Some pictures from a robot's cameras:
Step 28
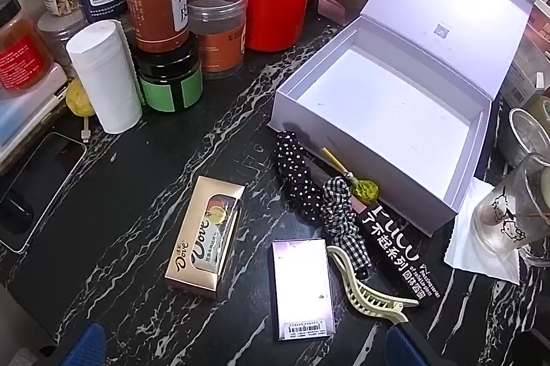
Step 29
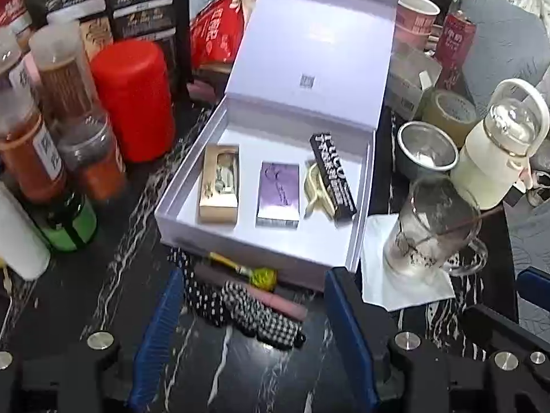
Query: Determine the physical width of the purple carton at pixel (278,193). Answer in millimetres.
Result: 51
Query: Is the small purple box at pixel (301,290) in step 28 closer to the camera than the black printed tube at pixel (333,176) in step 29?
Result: yes
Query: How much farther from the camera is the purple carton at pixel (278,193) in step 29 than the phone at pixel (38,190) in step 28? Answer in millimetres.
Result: 101
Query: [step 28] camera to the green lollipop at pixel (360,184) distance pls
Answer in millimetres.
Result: 326
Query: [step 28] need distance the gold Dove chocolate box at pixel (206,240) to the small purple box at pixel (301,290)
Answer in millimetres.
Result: 94
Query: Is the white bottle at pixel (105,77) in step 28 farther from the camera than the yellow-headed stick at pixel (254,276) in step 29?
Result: no
